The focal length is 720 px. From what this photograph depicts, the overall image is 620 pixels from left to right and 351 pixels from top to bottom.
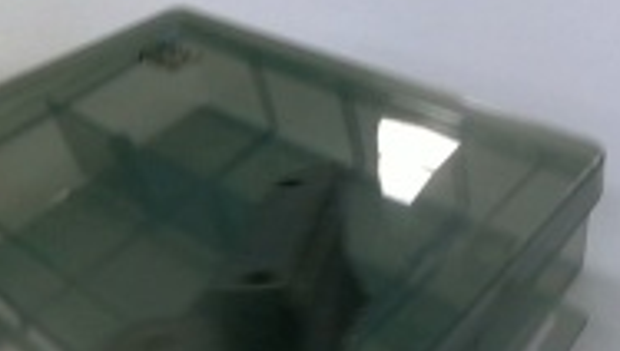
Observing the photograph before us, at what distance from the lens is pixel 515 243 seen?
17.6 cm

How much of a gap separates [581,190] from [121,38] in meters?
0.196

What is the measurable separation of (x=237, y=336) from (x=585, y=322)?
159 mm

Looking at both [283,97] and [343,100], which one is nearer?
[343,100]

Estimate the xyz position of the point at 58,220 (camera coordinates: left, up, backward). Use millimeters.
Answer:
(94, -17, -295)

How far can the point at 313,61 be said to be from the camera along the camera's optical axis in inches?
10.49

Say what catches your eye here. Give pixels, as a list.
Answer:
- box (230,223)

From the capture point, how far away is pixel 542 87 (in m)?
0.300

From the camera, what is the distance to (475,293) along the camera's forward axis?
6.73 inches

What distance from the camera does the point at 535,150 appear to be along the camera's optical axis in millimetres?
212

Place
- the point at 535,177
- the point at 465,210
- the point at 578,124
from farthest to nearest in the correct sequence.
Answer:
the point at 578,124 → the point at 465,210 → the point at 535,177

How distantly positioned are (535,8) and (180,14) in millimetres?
172

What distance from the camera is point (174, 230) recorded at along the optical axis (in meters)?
0.273

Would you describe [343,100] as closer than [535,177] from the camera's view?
No

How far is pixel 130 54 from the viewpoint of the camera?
0.306 m

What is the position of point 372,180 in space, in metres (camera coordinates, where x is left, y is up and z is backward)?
(-0.025, -0.002, -0.272)

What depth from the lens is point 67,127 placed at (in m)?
0.296

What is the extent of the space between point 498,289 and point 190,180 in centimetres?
11.1
